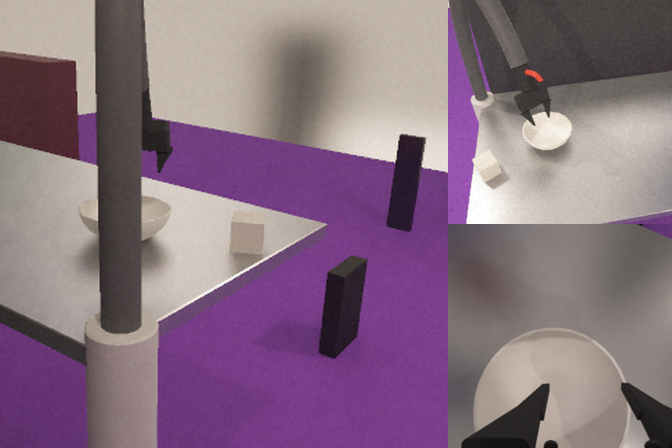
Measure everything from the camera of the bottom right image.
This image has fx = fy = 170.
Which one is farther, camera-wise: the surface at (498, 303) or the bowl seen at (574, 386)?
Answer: the surface at (498, 303)
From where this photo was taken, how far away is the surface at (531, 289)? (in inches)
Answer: 10.1 in
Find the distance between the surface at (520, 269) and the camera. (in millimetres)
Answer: 267 mm
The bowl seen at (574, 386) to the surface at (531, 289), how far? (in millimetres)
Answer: 158 mm
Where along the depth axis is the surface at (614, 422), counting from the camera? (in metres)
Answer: 0.180 m
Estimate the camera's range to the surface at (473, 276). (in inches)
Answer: 10.5 in
